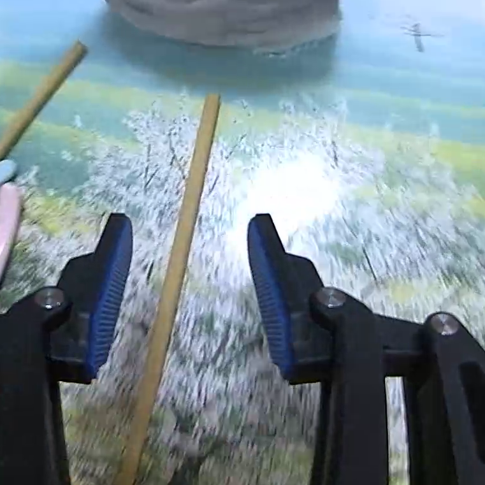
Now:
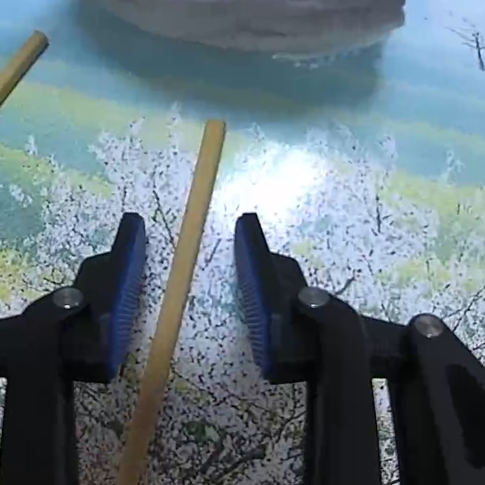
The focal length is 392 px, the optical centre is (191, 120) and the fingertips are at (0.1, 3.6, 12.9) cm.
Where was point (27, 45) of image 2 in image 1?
[70, 53]
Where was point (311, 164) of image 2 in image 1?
[283, 121]
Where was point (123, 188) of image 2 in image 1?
[148, 145]
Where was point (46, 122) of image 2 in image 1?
[88, 105]
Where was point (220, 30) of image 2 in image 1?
[213, 32]
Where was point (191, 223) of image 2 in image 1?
[197, 166]
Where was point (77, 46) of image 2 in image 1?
[110, 51]
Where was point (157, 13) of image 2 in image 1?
[169, 21]
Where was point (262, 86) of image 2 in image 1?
[246, 71]
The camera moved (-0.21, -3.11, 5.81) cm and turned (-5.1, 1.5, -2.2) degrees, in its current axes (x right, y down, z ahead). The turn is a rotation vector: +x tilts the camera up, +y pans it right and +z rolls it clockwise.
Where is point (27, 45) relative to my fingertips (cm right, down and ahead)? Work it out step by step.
Same point in image 1: (70, 53)
Lens distortion: noticeable, but triangulation still works here
Corrected for the turn = (70, 53) rotated by (5.1, -1.5, 2.2) degrees = (60, 11)
Shift in y = 11 - 45 = -34 px
Pixels from centre = 11 - 120 = -109 px
Depth = (focal length · move down - pixels from centre · move ahead) / shift = (392 · (-3.11) - (-109) · 5.81) / (-34) = (-1219.12 - (-633.29)) / (-34) = -585.83 / (-34) = 17.2 cm
Right of the camera ≈ -7.8 cm
Down from the camera ≈ -3.6 cm
From the fingertips = (right, down, depth) - fingertips = (-7.8, -3.6, 17.2) - (0.1, 3.6, 12.9) = (-7.9, -7.2, 4.3) cm
Between the fingers? no
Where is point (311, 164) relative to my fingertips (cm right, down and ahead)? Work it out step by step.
Same point in image 1: (283, 121)
Lens distortion: small
Corrected for the turn = (283, 121) rotated by (5.1, -1.5, 2.2) degrees = (273, 89)
Shift in y = 89 - 164 = -75 px
Pixels from centre = 89 - 120 = -31 px
Depth = (focal length · move down - pixels from centre · move ahead) / shift = (392 · (-3.11) - (-31) · 5.81) / (-75) = (-1219.12 - (-180.11)) / (-75) = -1039.01 / (-75) = 13.9 cm
Right of the camera ≈ 4.4 cm
Down from the camera ≈ 1.6 cm
From the fingertips = (right, down, depth) - fingertips = (4.4, 1.6, 13.9) - (0.1, 3.6, 12.9) = (4.3, -2.0, 1.0) cm
Between the fingers? maybe
